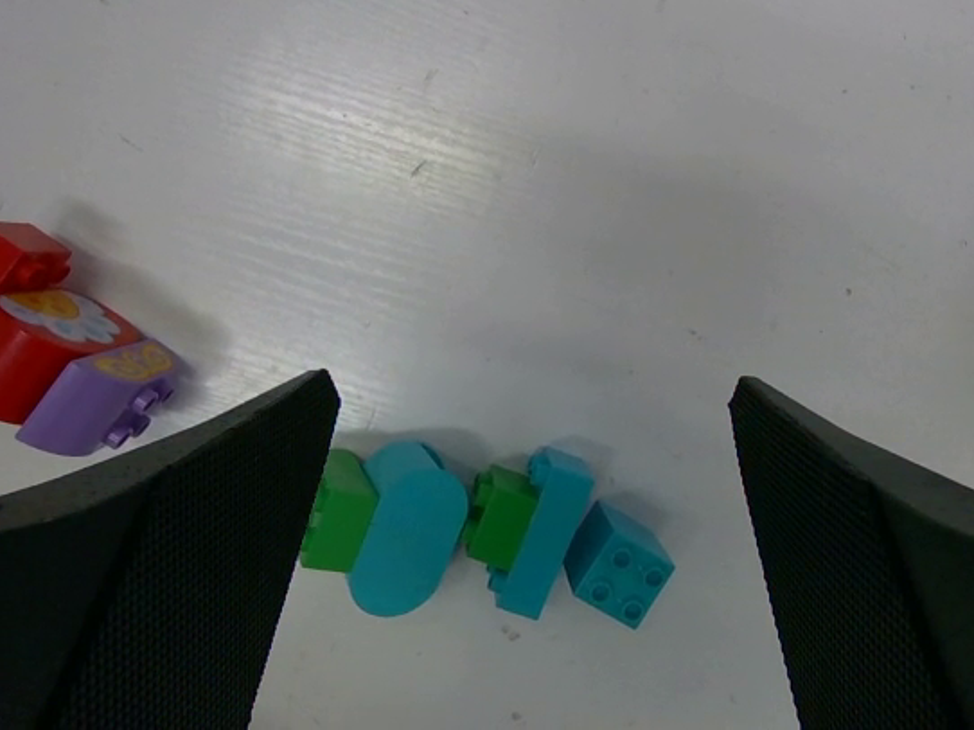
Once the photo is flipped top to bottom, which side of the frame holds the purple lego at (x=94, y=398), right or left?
left
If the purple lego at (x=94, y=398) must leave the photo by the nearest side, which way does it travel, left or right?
left
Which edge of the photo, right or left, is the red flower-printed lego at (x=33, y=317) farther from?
right
